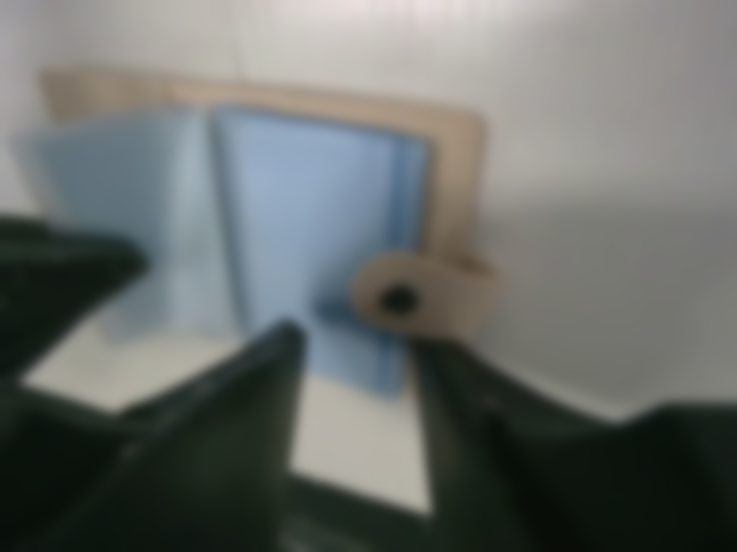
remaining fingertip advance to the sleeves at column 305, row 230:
2 centimetres
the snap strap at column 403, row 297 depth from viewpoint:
12 centimetres
